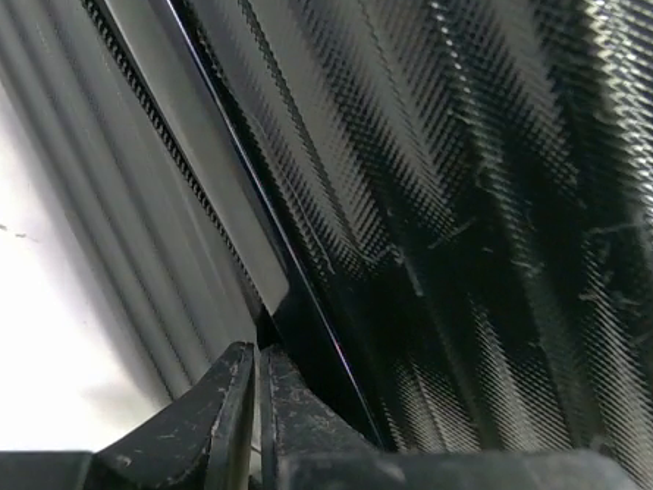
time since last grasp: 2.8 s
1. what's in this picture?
a close-up of a shiny black ridged surface with a fine texture, next to a zipper and a greyer ridged panel, with dark gripper parts at the bottom and a white area on the left.
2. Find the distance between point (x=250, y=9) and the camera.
The picture puts point (x=250, y=9) at a depth of 4.5 inches.
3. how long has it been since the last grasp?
it's been 2.8 seconds since the last grasp.
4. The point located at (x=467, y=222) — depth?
The point located at (x=467, y=222) sits 4.5 inches from the camera.
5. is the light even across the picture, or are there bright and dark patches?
bright and dark patches, with shiny glare
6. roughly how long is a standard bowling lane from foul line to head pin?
about 60 feet, or 18 metres
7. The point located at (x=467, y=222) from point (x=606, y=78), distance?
The distance of the point located at (x=467, y=222) from point (x=606, y=78) is about 1.3 inches.
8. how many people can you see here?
there are no people in view.
